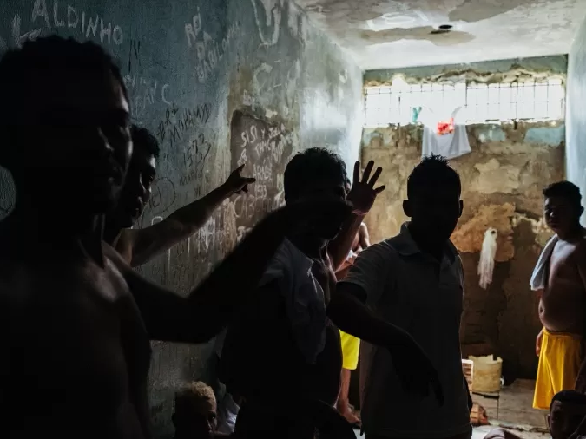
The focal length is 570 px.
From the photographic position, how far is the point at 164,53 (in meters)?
3.18

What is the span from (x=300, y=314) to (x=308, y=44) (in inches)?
169

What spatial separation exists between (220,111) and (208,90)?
8.2 inches

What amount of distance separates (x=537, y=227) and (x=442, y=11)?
2.83 metres

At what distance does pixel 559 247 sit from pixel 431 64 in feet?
12.0

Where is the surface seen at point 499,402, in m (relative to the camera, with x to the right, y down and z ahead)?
(2.01, 1.78, 5.61)

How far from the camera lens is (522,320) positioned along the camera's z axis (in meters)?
6.66

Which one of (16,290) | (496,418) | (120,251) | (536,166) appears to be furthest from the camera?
(536,166)

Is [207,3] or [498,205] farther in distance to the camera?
[498,205]

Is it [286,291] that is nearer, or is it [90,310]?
[90,310]

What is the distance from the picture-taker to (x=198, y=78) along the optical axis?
354cm

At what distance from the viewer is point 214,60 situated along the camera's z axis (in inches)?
147

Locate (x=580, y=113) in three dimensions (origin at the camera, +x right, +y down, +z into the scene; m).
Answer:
(2.74, -1.01, 5.51)

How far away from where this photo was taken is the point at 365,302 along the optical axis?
1810mm

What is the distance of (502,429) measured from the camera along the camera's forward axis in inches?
109

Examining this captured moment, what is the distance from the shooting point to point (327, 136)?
6.06 metres

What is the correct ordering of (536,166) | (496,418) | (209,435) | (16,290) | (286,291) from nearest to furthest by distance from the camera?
1. (16,290)
2. (286,291)
3. (209,435)
4. (496,418)
5. (536,166)

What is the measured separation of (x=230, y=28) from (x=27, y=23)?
6.22 feet

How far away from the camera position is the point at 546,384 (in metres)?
4.17

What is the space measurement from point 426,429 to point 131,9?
240 centimetres

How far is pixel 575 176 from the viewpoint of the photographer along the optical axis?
5858 millimetres

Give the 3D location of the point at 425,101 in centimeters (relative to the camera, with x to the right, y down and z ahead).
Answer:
(166, -148, 719)

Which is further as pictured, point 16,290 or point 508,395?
point 508,395
